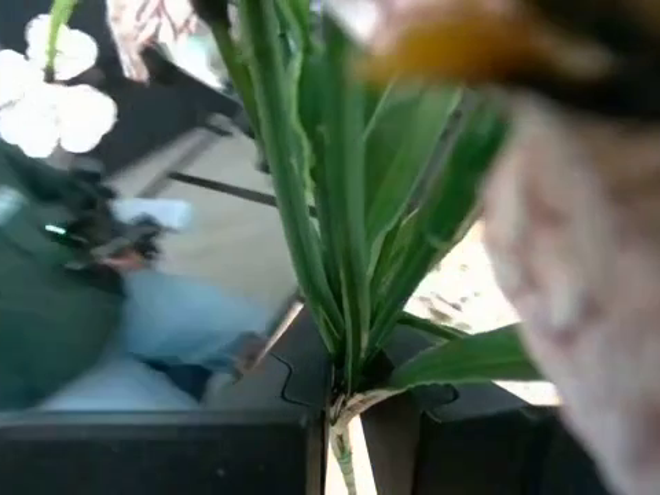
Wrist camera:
Estimate the real-world distance between pixel x=446, y=381 and pixel x=321, y=410. I need it in cm. Leave out the unit. Answer: 2.0
Is the distance from the camera to pixel x=443, y=359 smaller than the distance from the camera to pixel x=43, y=459? True or false? Answer: false
Can you tell how far pixel x=37, y=468 is from the camera, in cm? Leave out the unit. Answer: 3.5
Give me the depth of pixel x=497, y=393. I need it in cm. Leave out the unit. Answer: 6.3
